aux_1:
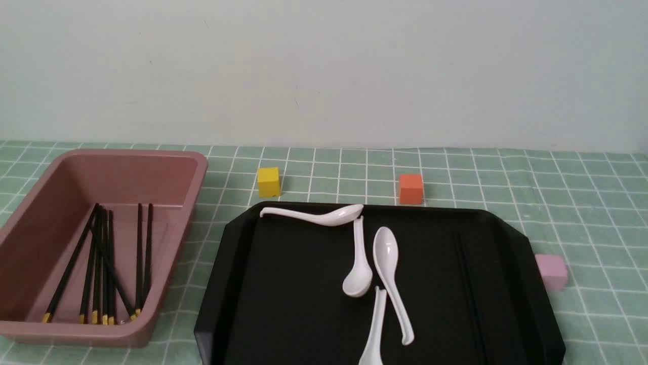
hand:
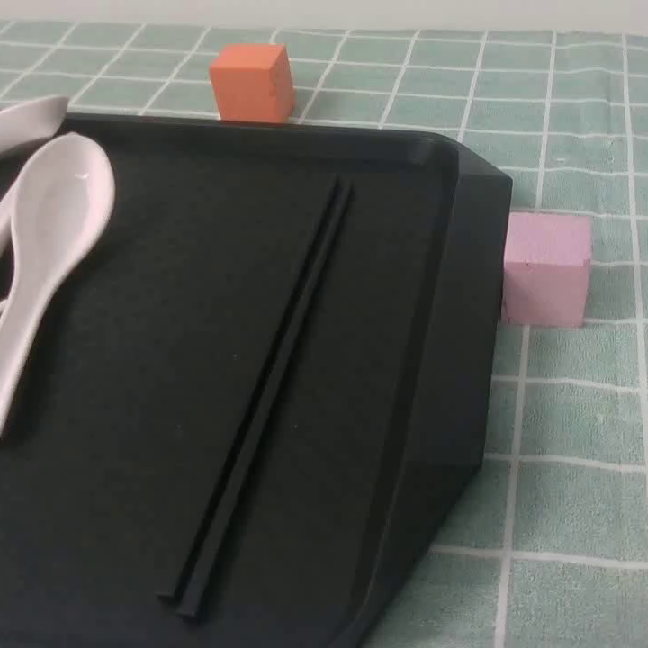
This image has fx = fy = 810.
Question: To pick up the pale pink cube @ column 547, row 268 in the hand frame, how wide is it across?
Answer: 33 mm

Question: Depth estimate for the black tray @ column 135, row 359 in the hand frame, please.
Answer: 319 mm

